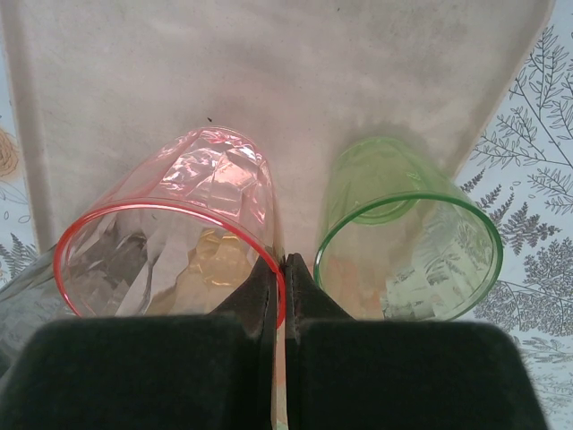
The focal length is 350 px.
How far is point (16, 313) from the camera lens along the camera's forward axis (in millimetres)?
189

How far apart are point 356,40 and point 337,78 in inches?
0.85

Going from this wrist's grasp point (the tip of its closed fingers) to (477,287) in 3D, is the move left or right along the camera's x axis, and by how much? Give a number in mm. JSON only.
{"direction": "right", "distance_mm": 91}

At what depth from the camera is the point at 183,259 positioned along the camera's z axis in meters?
0.177

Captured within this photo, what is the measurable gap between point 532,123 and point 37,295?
1.005ft

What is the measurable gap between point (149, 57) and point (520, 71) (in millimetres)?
210

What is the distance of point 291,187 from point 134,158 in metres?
0.106

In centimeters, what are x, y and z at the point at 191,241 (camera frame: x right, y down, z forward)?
(-5.0, 1.4, 18.2)

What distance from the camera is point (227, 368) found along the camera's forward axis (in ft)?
0.114

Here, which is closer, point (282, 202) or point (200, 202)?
point (200, 202)

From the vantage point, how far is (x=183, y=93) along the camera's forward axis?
209 mm

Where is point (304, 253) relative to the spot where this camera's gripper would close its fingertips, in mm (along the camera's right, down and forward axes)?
(14, 12, 122)

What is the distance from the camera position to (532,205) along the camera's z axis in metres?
0.243

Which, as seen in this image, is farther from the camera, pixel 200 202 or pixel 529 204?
pixel 529 204

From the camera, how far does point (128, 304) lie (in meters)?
0.152

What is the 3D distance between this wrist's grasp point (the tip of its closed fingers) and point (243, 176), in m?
0.049

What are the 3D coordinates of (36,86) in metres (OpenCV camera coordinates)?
(-0.152, -0.077, 0.211)

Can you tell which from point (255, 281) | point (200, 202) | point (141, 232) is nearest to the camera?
point (255, 281)

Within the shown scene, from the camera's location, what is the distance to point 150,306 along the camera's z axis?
159 millimetres

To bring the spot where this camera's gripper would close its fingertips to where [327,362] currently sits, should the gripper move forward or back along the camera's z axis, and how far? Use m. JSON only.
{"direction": "back", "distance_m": 0.116}

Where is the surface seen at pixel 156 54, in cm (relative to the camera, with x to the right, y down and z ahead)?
(-7.5, -9.0, 19.7)

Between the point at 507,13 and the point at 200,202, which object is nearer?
the point at 200,202

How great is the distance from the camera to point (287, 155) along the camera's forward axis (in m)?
0.228

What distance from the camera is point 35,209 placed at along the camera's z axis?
0.256 meters

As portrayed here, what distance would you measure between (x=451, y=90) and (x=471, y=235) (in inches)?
3.42

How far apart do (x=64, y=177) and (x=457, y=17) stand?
265 mm

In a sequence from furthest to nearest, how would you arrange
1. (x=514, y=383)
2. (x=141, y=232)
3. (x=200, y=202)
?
(x=141, y=232) → (x=200, y=202) → (x=514, y=383)
